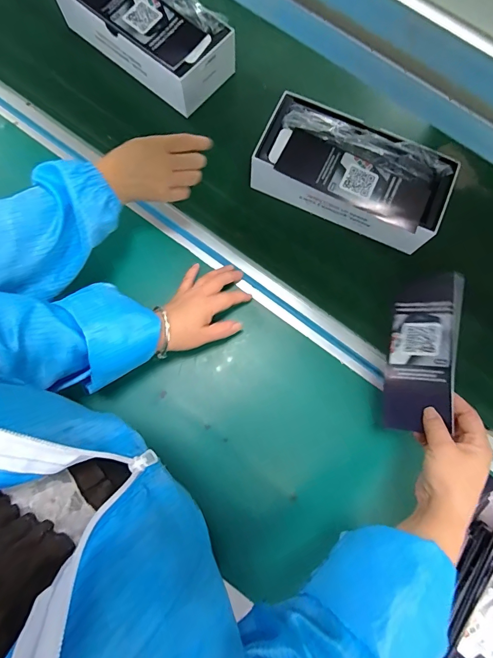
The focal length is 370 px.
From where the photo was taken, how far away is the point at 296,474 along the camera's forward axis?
51.7 centimetres

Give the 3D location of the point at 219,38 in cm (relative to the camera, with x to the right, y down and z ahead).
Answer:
(-3.8, -41.2, 50.9)

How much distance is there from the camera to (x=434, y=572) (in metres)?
0.320

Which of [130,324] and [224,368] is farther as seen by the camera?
[224,368]

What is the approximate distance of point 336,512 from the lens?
0.492 m

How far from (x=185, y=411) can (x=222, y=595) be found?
26.9cm

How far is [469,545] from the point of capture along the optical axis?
1.478ft

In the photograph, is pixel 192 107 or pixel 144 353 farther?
pixel 192 107

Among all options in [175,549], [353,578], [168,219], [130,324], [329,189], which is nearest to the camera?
[175,549]

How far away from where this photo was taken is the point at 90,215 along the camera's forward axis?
0.418m

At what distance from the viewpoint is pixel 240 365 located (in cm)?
51.3

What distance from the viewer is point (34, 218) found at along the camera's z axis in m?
0.398

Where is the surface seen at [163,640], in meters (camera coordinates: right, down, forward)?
(-0.040, 0.150, 0.191)

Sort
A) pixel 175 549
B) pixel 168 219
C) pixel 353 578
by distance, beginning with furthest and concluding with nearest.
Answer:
pixel 168 219, pixel 353 578, pixel 175 549

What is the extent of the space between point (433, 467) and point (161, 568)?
277mm

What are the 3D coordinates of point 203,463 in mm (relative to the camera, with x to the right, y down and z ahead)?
(-58, 178, 514)

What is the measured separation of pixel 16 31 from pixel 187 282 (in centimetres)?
50.2

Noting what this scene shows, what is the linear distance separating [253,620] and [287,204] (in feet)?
1.595

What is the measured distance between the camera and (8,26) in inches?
22.95

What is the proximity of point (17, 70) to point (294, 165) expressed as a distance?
1.524ft

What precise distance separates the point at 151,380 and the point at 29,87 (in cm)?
48.9

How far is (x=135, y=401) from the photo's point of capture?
1.613ft

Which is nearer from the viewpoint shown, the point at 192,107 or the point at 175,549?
the point at 175,549
